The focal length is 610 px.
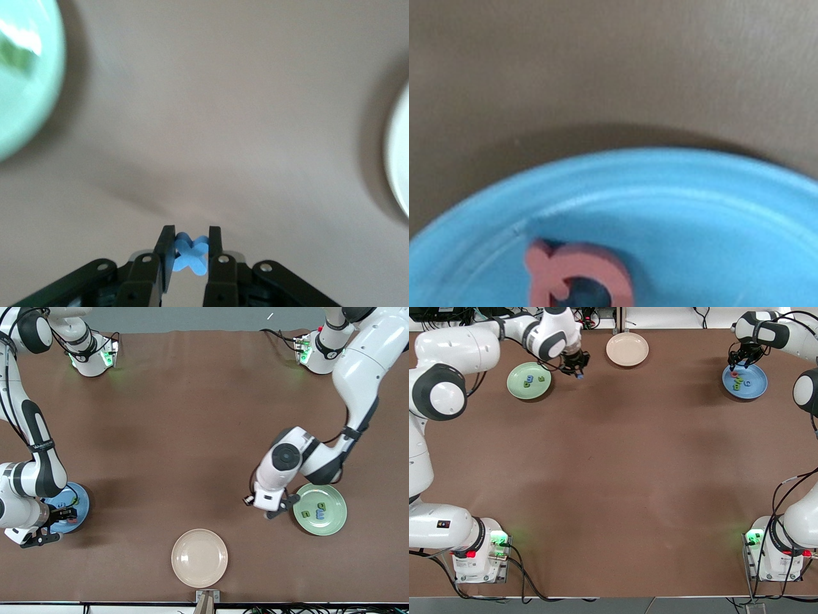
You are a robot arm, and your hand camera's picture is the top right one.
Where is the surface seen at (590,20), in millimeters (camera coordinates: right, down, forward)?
(-7, -39, 177)

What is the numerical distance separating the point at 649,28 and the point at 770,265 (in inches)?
3.14

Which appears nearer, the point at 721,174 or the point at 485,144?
the point at 721,174

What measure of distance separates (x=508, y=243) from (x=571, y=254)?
0.064 feet

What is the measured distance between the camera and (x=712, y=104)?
18.1 cm

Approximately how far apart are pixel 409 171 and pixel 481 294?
0.045m

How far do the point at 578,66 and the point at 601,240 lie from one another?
53mm

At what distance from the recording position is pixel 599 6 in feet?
0.577

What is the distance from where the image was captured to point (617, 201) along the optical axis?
0.179m

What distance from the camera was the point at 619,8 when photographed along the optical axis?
0.176 metres

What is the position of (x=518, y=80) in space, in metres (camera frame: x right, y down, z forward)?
(-0.029, -0.022, 0.182)

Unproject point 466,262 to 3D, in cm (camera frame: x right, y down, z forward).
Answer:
(-4.4, 3.3, 18.5)

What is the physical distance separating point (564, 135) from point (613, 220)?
0.030 metres

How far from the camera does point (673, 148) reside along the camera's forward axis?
0.606 feet

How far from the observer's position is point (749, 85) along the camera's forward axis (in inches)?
7.05

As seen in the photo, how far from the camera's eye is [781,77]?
0.585ft

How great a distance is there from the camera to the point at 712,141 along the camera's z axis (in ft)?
0.604

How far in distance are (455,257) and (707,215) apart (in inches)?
2.99

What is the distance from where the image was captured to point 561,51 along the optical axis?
0.179 metres
